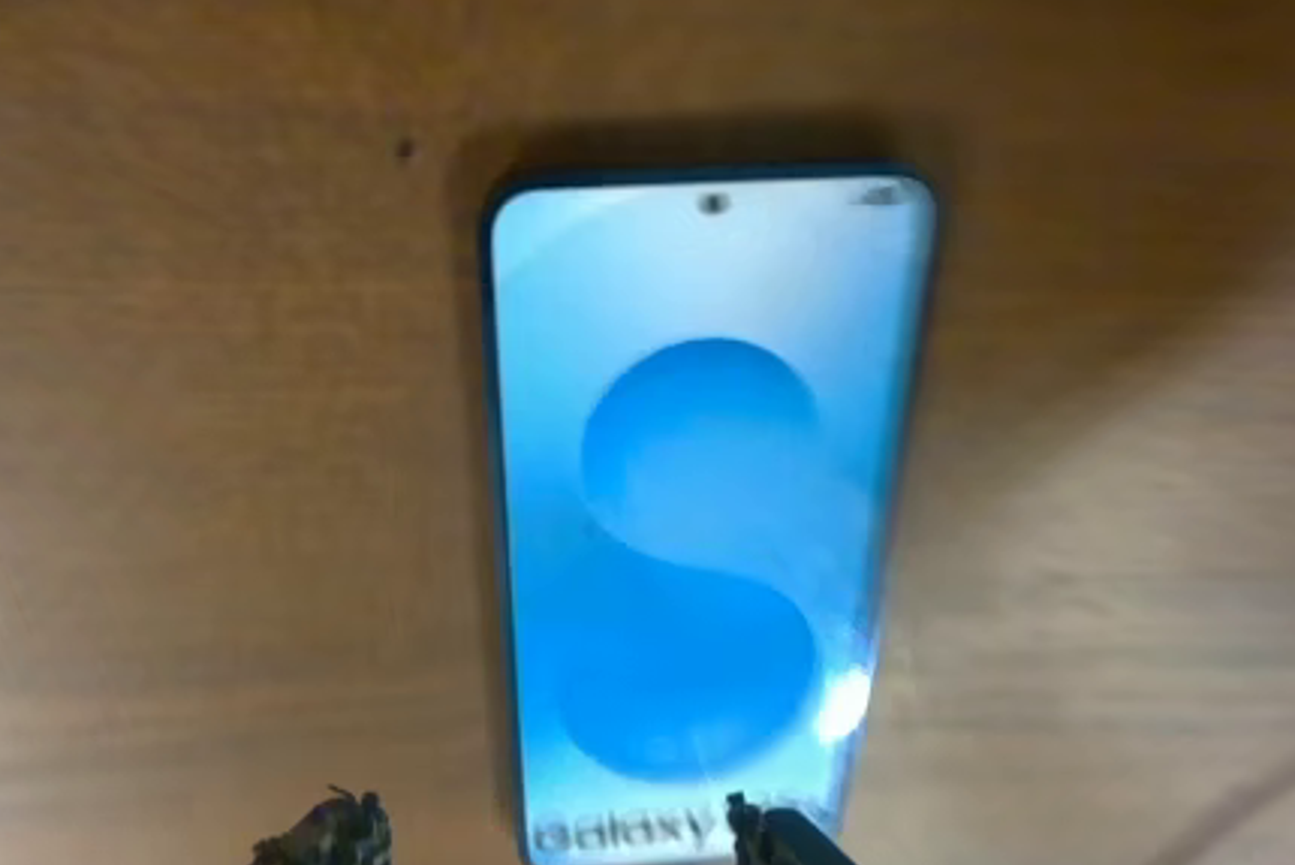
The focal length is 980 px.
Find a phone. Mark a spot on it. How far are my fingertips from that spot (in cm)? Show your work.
Where the fingertips would meet: at (570, 854), depth ≈ 9.5 cm
Phone: at (703, 293), depth ≈ 16.0 cm
Ahead = object depth - fingertip depth = 16.0 - 9.5 = 6.5 cm
Right of the fingertips ≈ 2.1 cm
Down from the fingertips ≈ -6.9 cm
Total distance = sqrt(ahead^2 + right^2 + down^2) = sqrt(6.5^2 + 2.1^2 + (-6.9)^2) = 9.7 cm
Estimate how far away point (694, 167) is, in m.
0.157
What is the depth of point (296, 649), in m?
0.195
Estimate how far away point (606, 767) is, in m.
0.211
